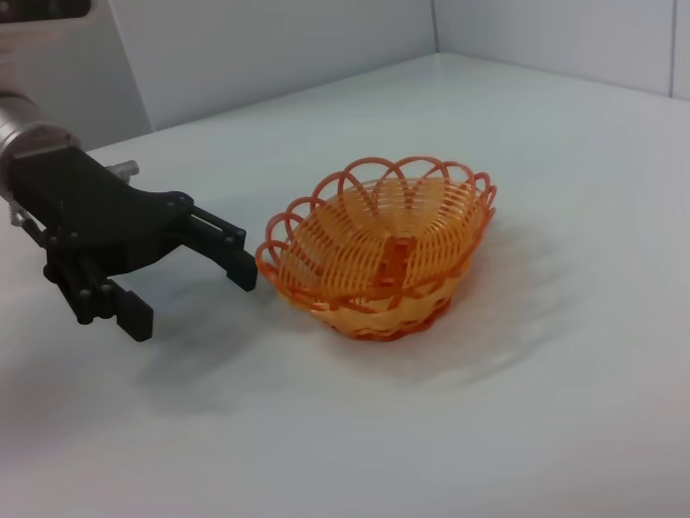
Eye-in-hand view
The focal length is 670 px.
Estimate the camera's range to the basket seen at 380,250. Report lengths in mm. 413 mm
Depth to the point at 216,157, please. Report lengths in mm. 697 mm
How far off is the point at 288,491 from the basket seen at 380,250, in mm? 179 mm
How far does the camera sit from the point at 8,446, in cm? 33.1 cm
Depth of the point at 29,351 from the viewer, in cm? 40.9 cm
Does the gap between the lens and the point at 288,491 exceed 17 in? no
